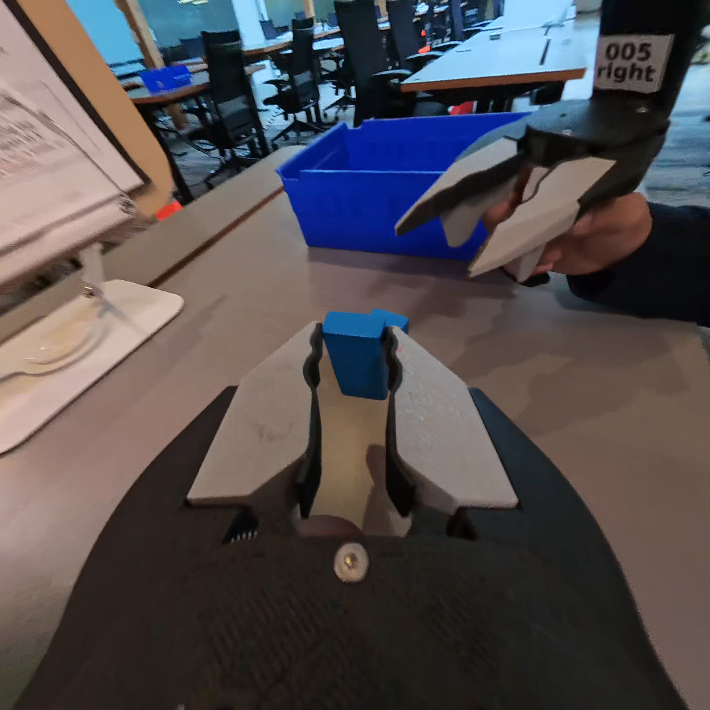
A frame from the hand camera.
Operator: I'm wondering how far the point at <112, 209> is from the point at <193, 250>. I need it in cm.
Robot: 22.3 centimeters
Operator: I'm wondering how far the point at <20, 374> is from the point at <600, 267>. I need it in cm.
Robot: 57.0 centimeters
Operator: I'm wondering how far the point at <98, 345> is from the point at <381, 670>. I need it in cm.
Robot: 41.3 centimeters
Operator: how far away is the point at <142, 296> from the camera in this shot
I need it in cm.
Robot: 38.5 centimeters
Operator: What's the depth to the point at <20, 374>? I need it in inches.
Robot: 12.3 inches
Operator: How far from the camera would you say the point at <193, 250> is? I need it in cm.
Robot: 46.3 centimeters
